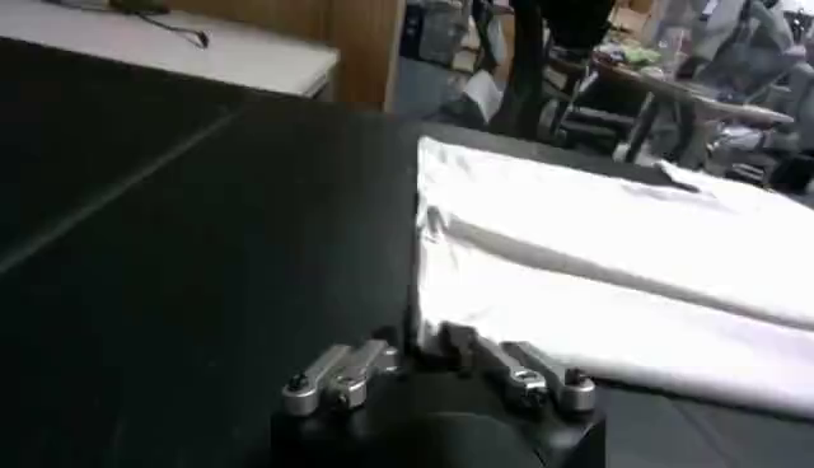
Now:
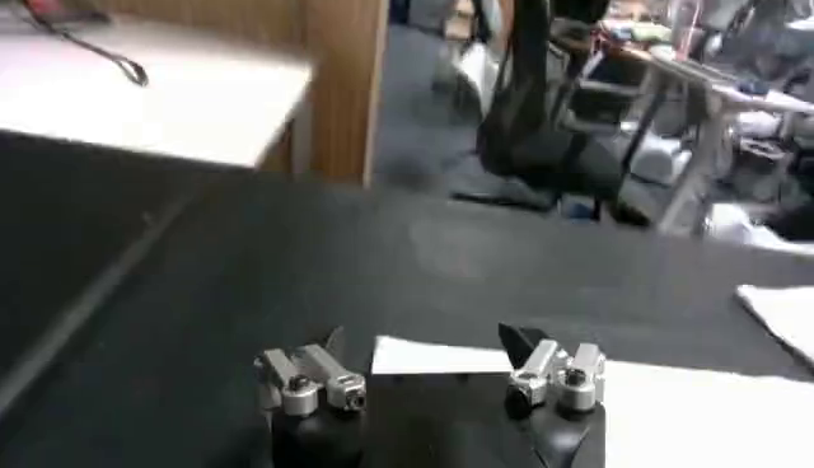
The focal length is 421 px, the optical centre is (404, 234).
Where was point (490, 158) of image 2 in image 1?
hidden
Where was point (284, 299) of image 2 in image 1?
[329, 153]
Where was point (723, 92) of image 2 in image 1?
[703, 101]
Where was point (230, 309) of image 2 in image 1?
[292, 153]
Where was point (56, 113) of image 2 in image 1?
[142, 57]
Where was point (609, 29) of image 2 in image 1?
[603, 52]
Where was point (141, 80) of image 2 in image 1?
[203, 44]
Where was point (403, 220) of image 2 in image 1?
[416, 130]
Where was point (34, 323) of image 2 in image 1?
[160, 144]
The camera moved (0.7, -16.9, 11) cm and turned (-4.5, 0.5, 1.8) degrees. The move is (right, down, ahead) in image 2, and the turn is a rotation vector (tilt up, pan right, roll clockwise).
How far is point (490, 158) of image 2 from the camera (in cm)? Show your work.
Same point in image 1: hidden, so can't triangulate
Depth ≈ 164.7 cm
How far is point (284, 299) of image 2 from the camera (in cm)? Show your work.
Same point in image 1: (329, 153)
Lens distortion: small
Without the rotation = (329, 153) rotated by (4.5, -0.5, -1.8) degrees = (321, 120)
Shift in y = 120 − 299 = -179 px
Pixels from centre = 120 − 234 = -114 px
Depth = (focal length × move down − pixels from centre × move ahead) / shift = (421 × (-16.9) − (-114) × 11) / (-179) = (-7114.9 − (-1254)) / (-179) = -5860.9 / (-179) = 32.7 cm
